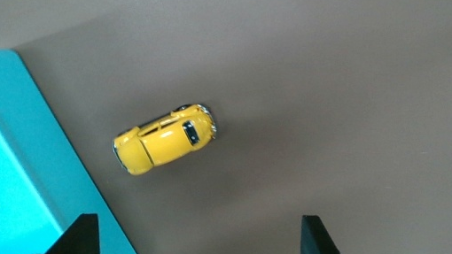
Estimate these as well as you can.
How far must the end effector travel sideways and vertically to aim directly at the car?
Left: 0.049 m / up: 0.001 m
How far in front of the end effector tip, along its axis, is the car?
0.179 m
